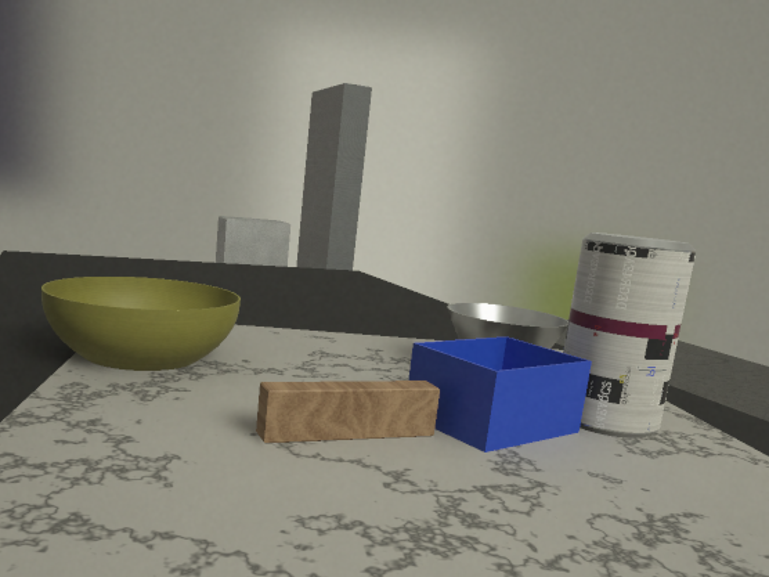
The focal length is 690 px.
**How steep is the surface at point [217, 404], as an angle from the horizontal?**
approx. 0°

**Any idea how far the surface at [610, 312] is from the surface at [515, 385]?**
approx. 9 cm

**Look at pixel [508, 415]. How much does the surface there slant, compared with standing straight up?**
approx. 0°

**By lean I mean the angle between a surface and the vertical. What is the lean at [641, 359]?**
approx. 0°

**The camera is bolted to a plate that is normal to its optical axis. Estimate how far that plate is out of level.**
approx. 82°

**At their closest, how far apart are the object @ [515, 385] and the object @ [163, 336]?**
approx. 13 cm

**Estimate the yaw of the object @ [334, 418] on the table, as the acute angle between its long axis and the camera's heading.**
approx. 64°

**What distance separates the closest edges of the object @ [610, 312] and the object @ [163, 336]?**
approx. 22 cm

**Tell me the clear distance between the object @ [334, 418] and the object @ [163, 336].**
approx. 10 cm

